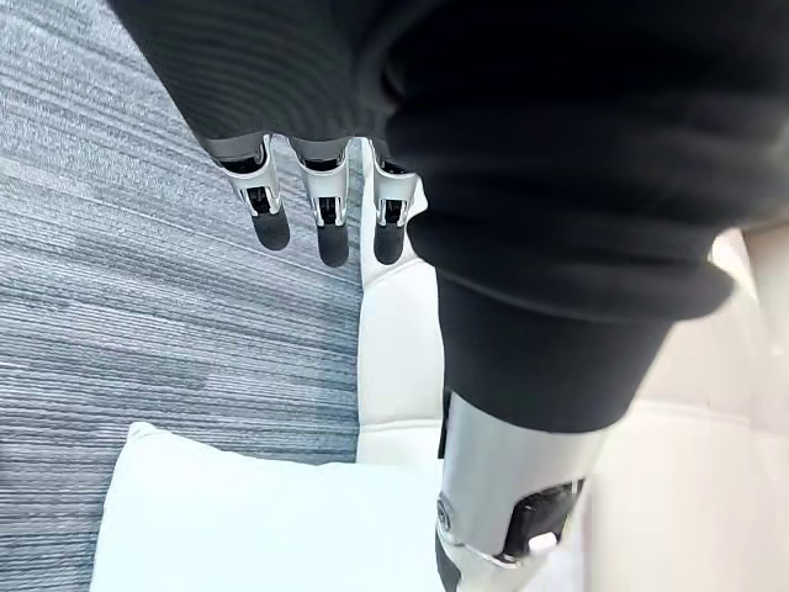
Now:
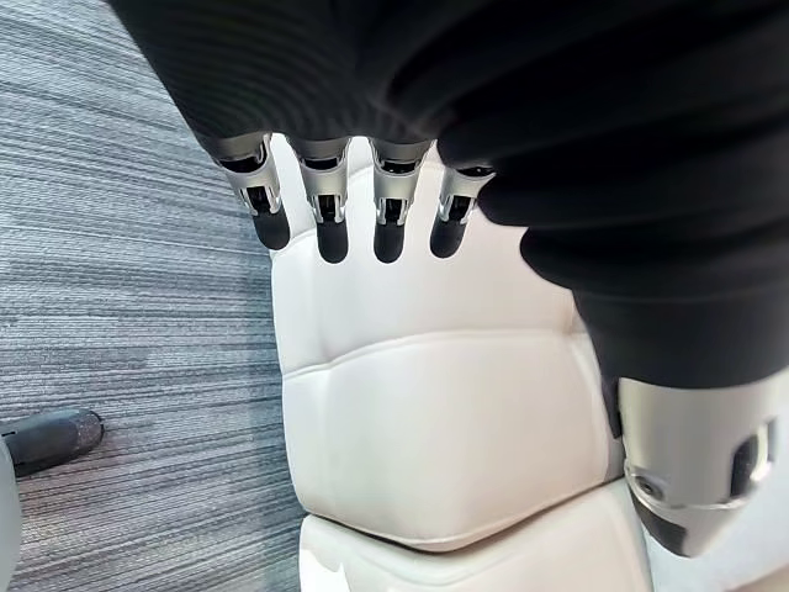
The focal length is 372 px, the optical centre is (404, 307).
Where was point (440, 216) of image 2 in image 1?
moved
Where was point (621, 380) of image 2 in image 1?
on the gripper
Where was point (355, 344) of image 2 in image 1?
hidden
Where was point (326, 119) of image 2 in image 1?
on the gripper
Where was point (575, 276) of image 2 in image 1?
on the gripper
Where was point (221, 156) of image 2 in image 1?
on the gripper
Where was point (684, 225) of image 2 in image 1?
on the gripper
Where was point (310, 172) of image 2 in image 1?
on the gripper
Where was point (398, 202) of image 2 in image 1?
on the gripper
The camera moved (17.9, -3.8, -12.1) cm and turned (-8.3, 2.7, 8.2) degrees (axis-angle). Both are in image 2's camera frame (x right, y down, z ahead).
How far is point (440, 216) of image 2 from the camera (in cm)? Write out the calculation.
In image 1: it moved, so can't triangulate
Estimated depth: about 15.2 cm
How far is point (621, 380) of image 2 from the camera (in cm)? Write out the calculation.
In image 1: it moves with the camera, so can't triangulate
Estimated depth: about 6.9 cm
